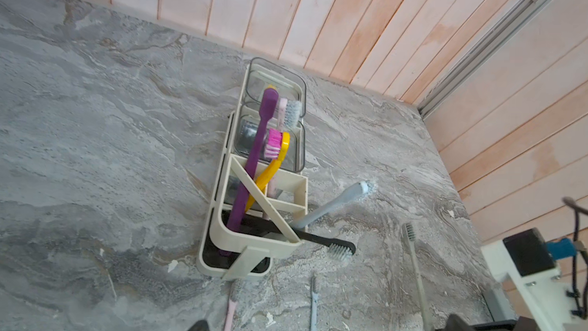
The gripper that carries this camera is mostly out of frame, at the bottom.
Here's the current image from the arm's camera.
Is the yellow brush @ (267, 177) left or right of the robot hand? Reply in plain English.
Left, judging by the image.
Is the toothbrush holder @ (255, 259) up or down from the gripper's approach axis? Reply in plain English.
It's down.
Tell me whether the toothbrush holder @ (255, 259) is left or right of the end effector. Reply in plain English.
I'd say left.
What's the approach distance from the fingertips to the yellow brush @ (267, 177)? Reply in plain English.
I'd say 13.8cm.
